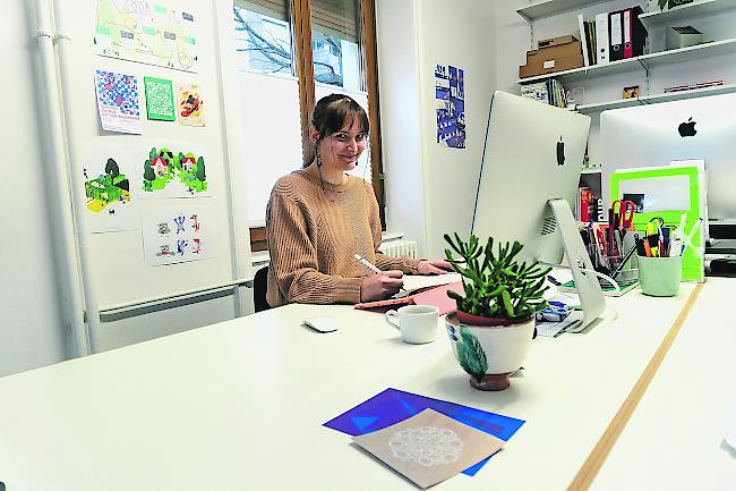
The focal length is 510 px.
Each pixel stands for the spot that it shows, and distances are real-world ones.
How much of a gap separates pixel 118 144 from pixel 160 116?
21 cm

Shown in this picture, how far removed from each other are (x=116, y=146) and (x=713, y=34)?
137 inches

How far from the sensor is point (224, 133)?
87.2 inches

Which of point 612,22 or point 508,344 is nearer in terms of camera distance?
point 508,344

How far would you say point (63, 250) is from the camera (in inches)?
67.4

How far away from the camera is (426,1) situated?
10.7 ft

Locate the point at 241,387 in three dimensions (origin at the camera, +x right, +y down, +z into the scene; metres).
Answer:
(-0.19, 0.21, 0.76)

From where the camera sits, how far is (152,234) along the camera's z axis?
197 cm

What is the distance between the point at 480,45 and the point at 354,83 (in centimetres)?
119

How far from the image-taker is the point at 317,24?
2973mm

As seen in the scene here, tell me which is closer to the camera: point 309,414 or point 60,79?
point 309,414

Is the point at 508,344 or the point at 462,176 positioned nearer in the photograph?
the point at 508,344

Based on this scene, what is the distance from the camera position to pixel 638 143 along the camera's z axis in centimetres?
152

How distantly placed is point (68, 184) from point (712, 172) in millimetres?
1991

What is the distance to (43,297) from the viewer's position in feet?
5.62

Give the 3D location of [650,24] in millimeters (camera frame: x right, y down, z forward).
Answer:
(1810, -1414, 3279)

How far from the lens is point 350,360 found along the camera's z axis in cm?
86

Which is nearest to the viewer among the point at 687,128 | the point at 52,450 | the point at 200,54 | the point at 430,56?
the point at 52,450

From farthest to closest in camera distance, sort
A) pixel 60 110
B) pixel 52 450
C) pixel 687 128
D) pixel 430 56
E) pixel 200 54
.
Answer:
pixel 430 56 → pixel 200 54 → pixel 60 110 → pixel 687 128 → pixel 52 450

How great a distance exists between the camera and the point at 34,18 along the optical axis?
166cm

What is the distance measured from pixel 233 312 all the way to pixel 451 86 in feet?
7.21

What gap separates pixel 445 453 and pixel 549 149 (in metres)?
0.72

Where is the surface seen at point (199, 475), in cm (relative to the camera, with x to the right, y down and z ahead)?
(-17, 24, 53)
